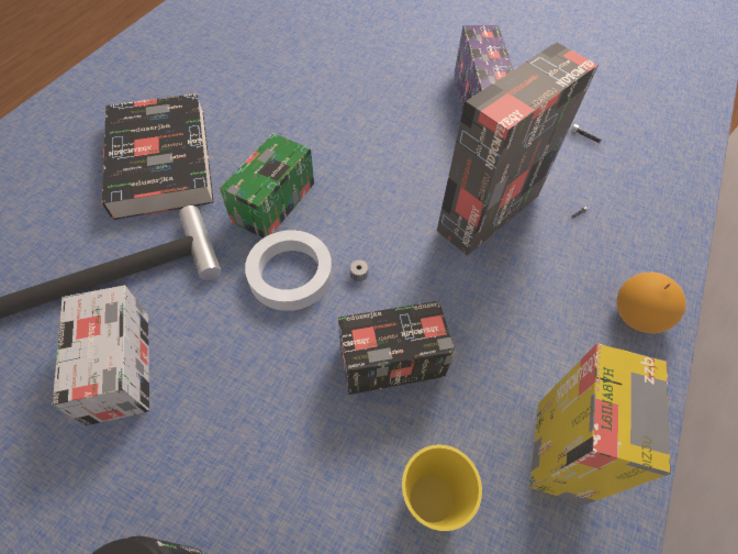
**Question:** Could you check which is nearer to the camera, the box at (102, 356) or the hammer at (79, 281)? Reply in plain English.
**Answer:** the box

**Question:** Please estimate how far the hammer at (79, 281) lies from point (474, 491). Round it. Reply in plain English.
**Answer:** Just about 52 centimetres.

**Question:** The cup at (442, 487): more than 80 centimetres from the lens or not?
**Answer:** No

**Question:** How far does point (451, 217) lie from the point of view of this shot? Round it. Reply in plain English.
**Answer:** 65 centimetres from the camera.

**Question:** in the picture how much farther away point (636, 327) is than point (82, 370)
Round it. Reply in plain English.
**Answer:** 9 centimetres, approximately.

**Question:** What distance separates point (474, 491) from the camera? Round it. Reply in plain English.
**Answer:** I'd say 45 centimetres.

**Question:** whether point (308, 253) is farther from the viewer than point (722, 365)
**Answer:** No

